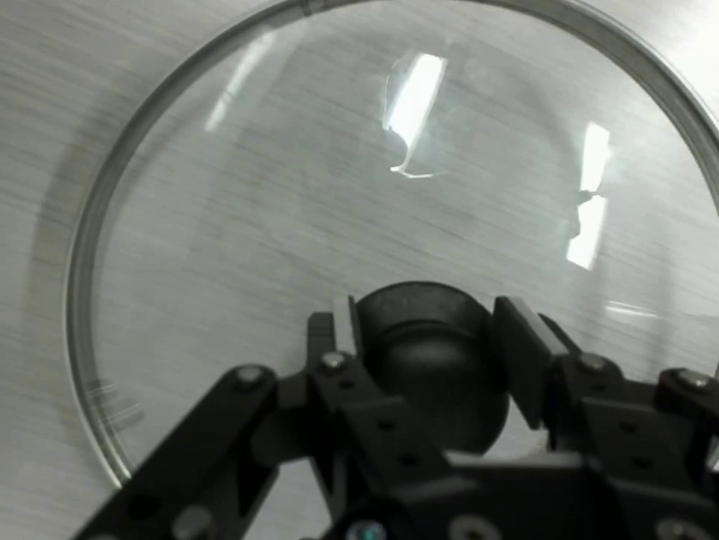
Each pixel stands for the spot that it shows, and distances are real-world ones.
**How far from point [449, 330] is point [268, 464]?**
6.4 cm

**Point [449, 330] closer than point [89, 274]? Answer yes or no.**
yes

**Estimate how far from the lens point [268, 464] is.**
11.6 cm

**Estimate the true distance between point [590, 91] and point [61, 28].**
20.2 cm

